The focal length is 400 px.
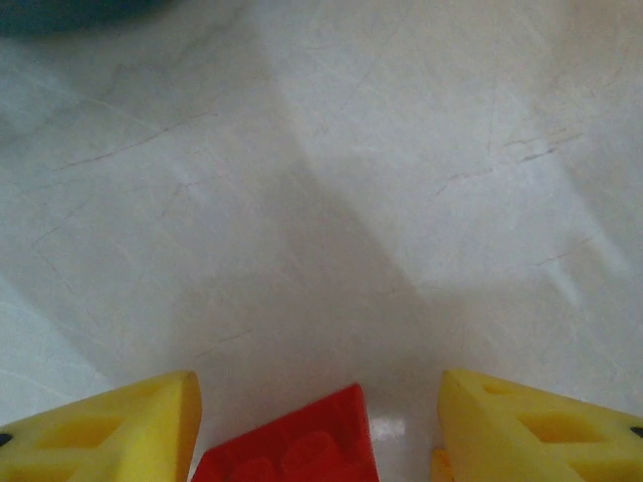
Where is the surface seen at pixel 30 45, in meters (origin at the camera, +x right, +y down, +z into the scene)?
(-0.071, -0.049, 0.098)

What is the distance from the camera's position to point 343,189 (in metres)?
0.101

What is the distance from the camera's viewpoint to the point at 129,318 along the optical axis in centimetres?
10.4

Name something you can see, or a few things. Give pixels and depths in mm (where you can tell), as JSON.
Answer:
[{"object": "dark teal tub", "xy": [61, 13]}, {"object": "red lego", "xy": [292, 447], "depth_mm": 96}]

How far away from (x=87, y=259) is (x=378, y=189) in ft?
0.256

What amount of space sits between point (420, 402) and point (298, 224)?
5.8 cm

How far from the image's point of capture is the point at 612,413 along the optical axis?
0.222 feet

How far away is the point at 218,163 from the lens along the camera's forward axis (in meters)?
0.100

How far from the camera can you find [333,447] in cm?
9.2

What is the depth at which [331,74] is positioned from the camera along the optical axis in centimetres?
9.8

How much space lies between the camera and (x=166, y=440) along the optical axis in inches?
2.92

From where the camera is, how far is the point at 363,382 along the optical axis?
106 mm

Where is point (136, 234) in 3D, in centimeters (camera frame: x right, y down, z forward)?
(-4.7, -0.2, 10.2)

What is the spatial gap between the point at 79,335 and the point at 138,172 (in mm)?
47

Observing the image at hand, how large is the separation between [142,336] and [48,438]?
0.138ft
